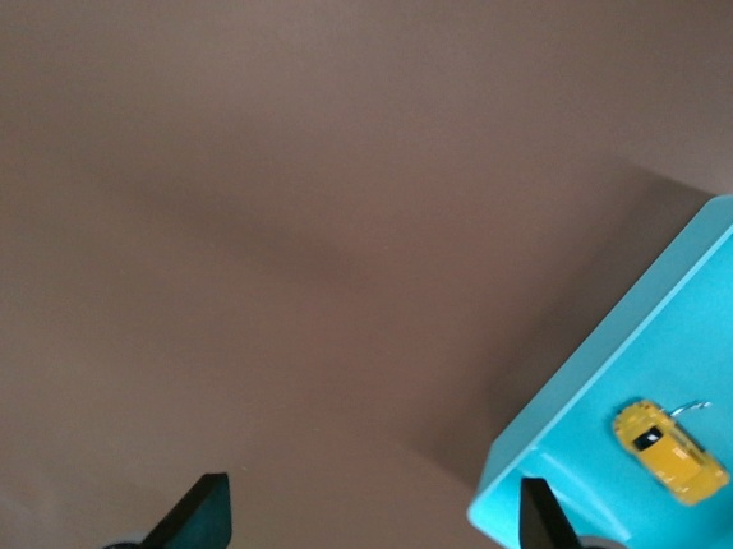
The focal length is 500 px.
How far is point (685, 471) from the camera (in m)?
0.412
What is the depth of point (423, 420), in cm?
49.3
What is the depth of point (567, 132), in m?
0.390
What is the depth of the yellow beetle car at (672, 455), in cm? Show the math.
Physical size ≈ 9.9 cm
Edge pixels: (643, 399), (697, 502)
Size in the image = √((697 - 643)² + (502 - 399)²) = 116 px
Distance = focal length × physical size / size in the image = 500 × 9.9 / 116 = 42.7 cm
